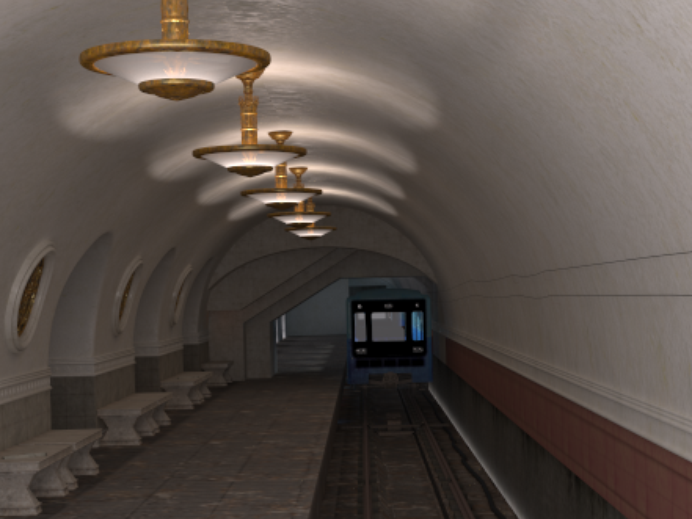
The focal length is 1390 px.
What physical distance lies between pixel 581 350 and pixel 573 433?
3.62ft

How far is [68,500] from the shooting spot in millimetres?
13879

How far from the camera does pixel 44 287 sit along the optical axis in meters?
15.1

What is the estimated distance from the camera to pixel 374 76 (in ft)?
38.3

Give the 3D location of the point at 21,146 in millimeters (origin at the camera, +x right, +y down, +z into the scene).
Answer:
(-2663, -923, 11519)

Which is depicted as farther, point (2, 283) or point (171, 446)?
point (171, 446)

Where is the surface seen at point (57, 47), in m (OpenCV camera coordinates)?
(-1.99, -1.46, 9.71)

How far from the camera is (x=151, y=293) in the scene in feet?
81.5

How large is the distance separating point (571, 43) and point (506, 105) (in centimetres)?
263

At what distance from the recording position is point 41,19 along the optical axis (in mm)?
8912

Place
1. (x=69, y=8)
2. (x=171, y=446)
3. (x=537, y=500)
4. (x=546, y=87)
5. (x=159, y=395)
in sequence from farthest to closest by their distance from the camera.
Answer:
1. (x=159, y=395)
2. (x=171, y=446)
3. (x=537, y=500)
4. (x=69, y=8)
5. (x=546, y=87)

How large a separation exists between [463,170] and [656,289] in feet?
19.0

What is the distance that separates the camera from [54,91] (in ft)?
35.4

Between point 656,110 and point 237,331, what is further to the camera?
point 237,331

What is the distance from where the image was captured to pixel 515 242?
47.0 feet

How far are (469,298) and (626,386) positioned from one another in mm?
13489

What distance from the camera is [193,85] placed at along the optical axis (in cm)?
730

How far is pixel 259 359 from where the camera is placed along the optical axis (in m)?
33.9

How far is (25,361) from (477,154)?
5.75 m

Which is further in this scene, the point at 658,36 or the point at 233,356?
the point at 233,356

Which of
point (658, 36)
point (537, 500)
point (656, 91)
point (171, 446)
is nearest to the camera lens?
point (658, 36)

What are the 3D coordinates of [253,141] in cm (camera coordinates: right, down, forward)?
(-81, -103, 1227)

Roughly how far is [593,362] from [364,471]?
11.8 meters
